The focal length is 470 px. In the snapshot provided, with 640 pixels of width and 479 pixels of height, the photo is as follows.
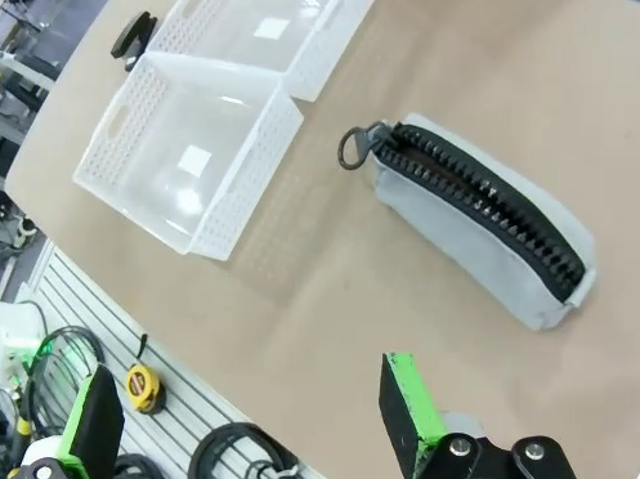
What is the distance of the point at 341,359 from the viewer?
0.475 meters

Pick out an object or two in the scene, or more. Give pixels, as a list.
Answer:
- black stapler (131, 35)
- grey pouch (465, 240)

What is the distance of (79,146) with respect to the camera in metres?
0.794

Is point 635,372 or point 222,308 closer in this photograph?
point 635,372

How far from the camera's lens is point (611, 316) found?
34.9 cm

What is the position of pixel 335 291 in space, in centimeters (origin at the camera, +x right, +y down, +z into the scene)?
(1.7, 5.6, 50.4)

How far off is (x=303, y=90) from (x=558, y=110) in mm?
285

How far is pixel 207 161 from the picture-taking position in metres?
0.611

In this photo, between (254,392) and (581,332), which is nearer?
(581,332)

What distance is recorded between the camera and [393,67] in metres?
0.543

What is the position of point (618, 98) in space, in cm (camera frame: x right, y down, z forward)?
(30.7, -14.7, 40.0)

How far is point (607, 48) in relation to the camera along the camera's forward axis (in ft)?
1.367

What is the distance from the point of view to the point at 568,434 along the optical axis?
33.5 centimetres

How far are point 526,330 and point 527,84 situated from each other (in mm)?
263

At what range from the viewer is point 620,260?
0.359m

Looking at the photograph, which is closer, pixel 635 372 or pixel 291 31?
pixel 635 372

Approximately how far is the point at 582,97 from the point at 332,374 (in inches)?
15.48

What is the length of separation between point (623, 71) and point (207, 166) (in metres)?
0.520
